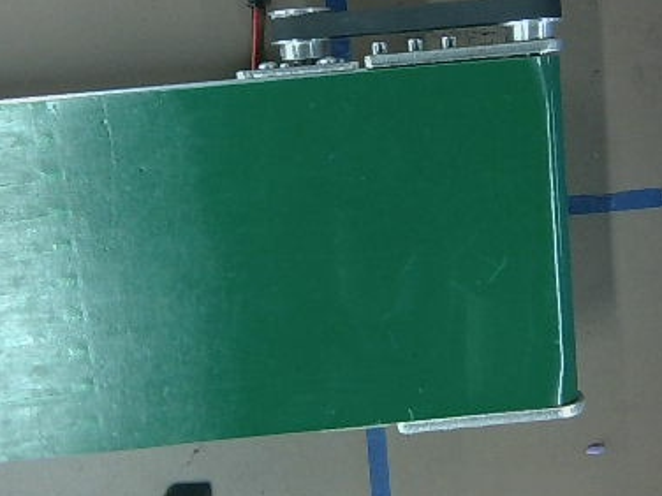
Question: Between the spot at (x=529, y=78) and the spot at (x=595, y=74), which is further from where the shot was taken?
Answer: The spot at (x=595, y=74).

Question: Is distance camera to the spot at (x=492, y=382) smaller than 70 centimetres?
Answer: Yes.

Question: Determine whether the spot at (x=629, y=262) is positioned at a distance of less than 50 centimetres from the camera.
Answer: Yes.

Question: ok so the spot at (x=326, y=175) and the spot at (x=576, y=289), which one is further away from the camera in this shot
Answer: The spot at (x=576, y=289).

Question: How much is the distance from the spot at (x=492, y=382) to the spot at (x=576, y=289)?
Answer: Around 8.9 centimetres.

